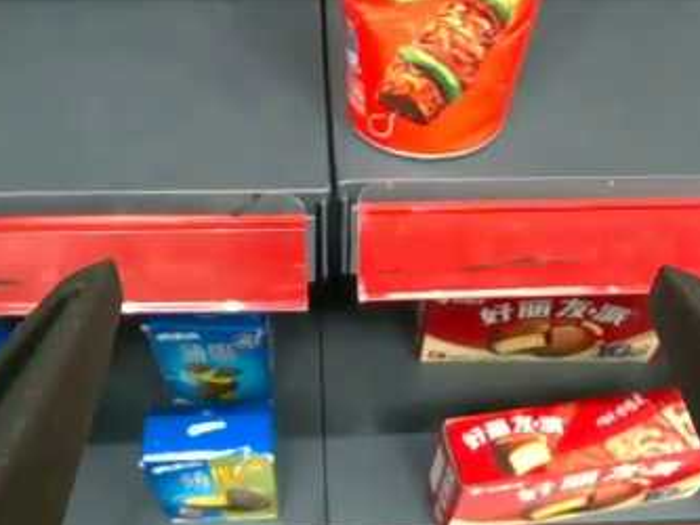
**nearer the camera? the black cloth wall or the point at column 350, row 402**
no black cloth wall in view

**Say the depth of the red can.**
0.235 m

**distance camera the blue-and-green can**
blue-and-green can not found

